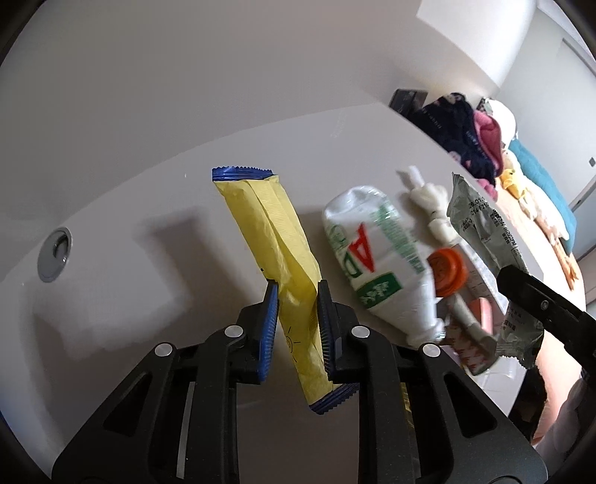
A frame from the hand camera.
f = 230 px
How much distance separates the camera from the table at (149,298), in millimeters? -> 146 millimeters.
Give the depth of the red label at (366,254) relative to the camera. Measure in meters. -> 0.169 meters.
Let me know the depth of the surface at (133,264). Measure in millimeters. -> 156 millimeters.
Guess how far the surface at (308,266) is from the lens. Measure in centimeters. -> 12.0 centimeters.
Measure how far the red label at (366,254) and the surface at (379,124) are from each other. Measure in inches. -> 11.1 inches.
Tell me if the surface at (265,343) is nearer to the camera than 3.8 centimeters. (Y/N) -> N.
